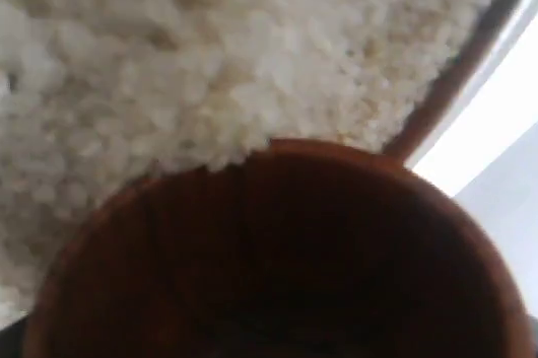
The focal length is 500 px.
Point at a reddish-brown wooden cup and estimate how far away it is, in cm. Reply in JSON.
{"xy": [282, 313], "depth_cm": 11.6}
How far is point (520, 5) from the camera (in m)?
0.098
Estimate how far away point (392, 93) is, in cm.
11.0
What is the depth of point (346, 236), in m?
0.101
